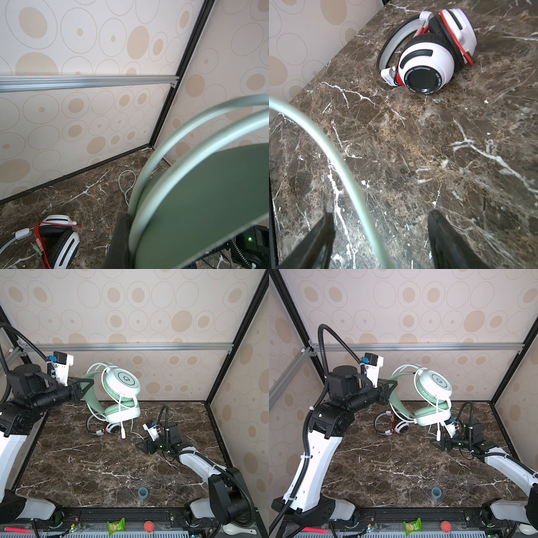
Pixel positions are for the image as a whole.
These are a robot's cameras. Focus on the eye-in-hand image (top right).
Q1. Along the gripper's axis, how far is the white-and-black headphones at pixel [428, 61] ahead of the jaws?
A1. 7.8 inches

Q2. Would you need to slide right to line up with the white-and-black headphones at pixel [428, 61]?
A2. Yes

